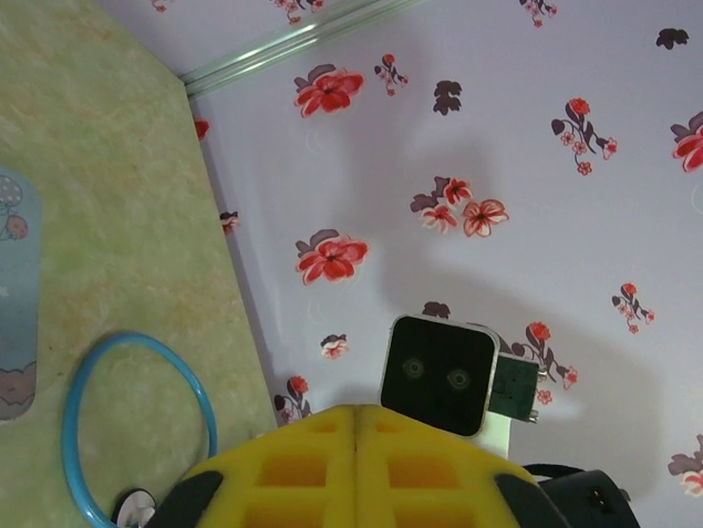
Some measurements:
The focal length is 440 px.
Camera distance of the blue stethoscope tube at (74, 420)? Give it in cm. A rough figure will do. The blue stethoscope tube at (74, 420) sits about 29 cm away.
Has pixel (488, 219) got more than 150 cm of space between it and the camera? No
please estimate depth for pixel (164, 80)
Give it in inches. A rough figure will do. Roughly 25 in.
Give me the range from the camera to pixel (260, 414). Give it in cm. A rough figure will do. Estimated at 58 cm.
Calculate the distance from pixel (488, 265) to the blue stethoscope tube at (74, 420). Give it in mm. Approximately 548 mm.
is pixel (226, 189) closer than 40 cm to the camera No
